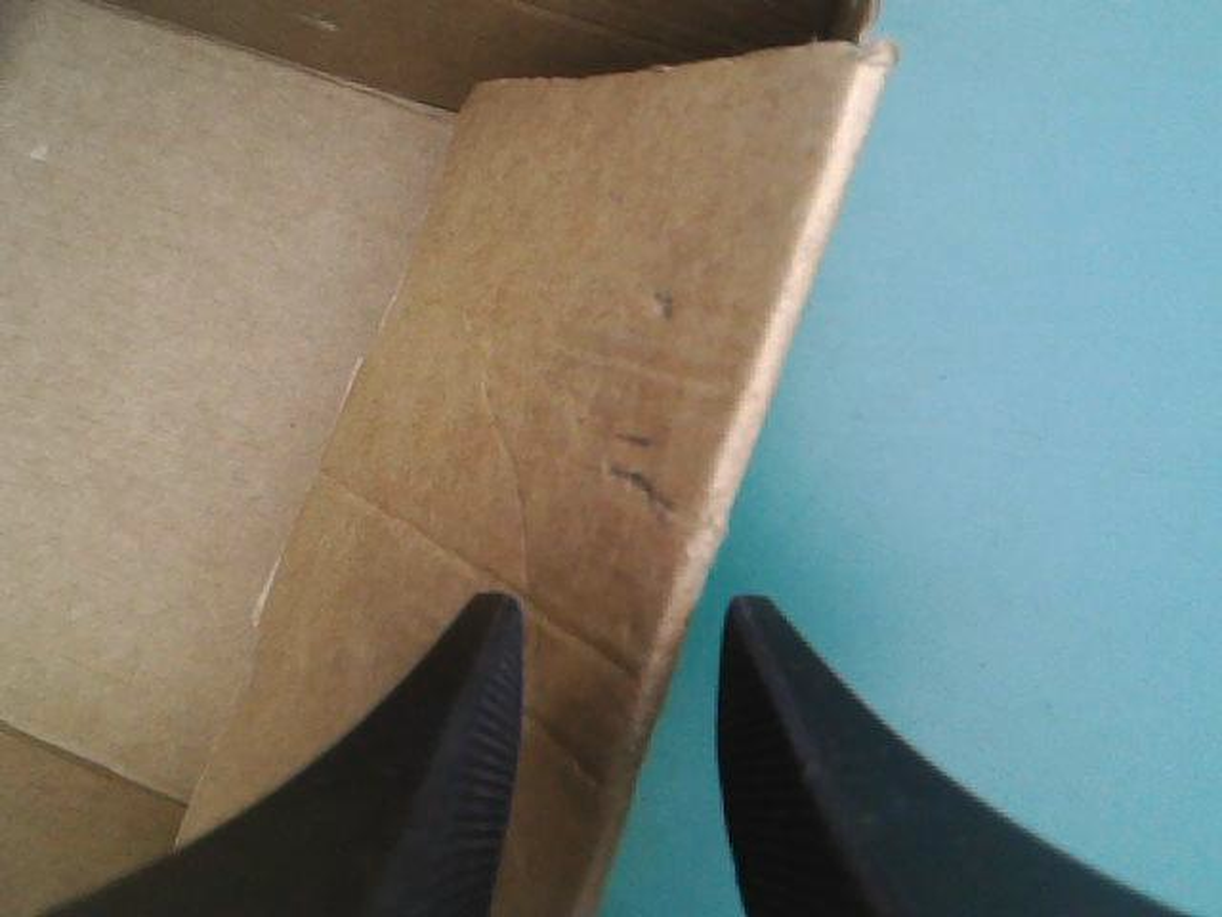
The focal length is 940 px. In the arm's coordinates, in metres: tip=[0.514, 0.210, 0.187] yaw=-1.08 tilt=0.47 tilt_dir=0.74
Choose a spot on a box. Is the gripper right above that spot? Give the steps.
Box: pixel (308, 409)
Spot straight below the gripper: (619, 662)
Gap right in the picture ~ -0.085 m
Gap up in the picture ~ 0.041 m
Picture right, in the arm's axes = (cos(yaw), sin(yaw)) = (cos(-1.08), sin(-1.08)) = (0.471, -0.882)
Picture up, in the arm's axes = (-sin(yaw), cos(yaw)) = (0.882, 0.471)
Move = gap right * picture right + gap up * picture up = -0.085 * (0.471, -0.882) + 0.041 * (0.882, 0.471) = (-0.004, 0.094) m
Goal = tip + move = (0.514, 0.210) + (-0.004, 0.094) = (0.510, 0.304) m
Length of the move = sqrt((-0.004)**2 + 0.094**2) = 0.094 m
Lined up (within 0.02 m)? 0.094 >= 0.02, so no
